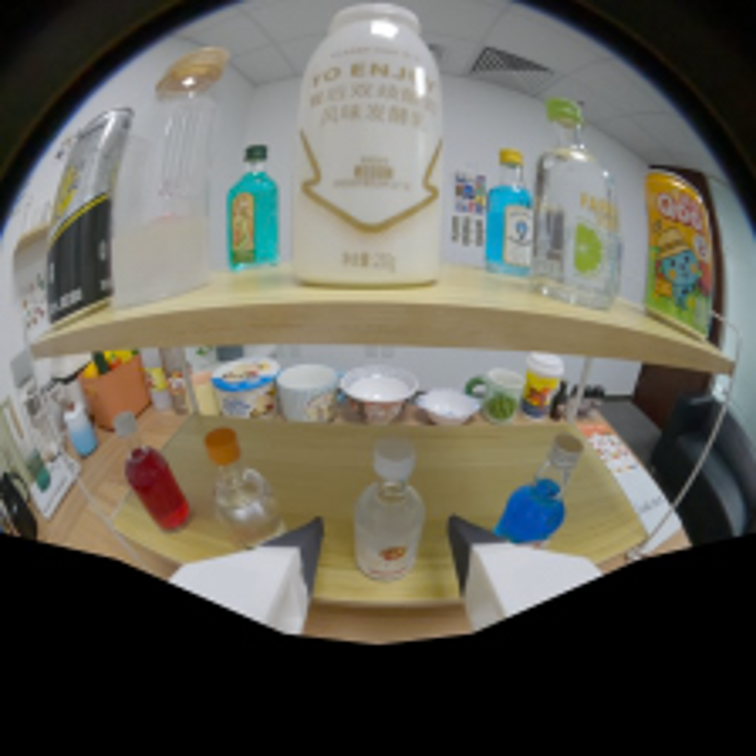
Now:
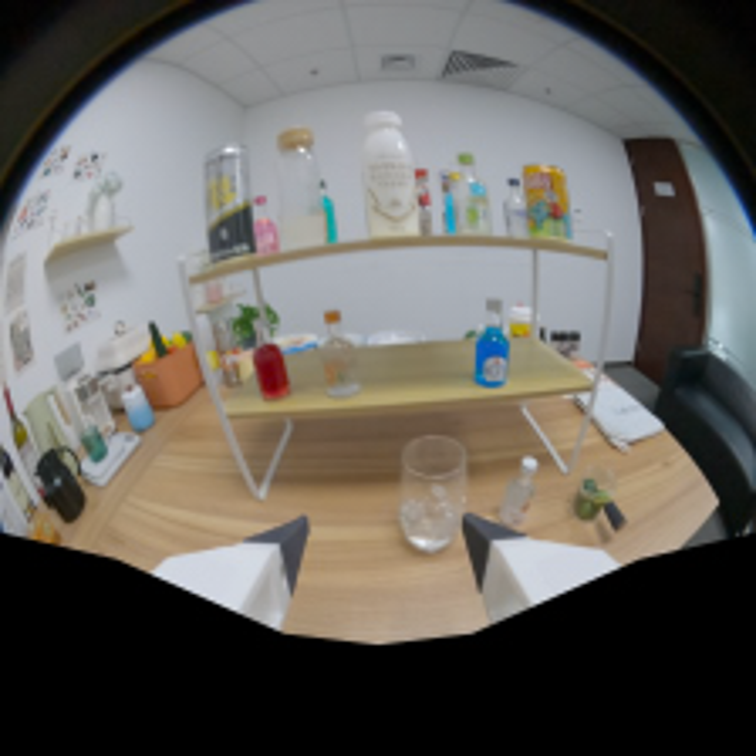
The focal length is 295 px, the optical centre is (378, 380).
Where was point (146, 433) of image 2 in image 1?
[87, 461]
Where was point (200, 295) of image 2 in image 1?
hidden
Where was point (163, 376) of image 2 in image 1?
[105, 395]
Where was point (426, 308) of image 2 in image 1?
hidden
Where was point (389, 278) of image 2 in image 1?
hidden
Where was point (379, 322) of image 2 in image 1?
hidden
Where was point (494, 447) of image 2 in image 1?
hidden
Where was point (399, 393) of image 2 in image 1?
[355, 573]
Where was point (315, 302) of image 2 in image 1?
hidden
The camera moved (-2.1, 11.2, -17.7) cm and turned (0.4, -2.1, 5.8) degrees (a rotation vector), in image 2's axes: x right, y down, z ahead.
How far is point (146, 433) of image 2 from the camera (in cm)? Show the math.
Match in image 1: (87, 461)
Lens distortion: too large to triangulate
Depth by eye ≈ 57.2 cm
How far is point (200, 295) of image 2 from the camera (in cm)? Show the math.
Match in image 1: hidden, so can't triangulate
Depth by eye ≈ 130.9 cm
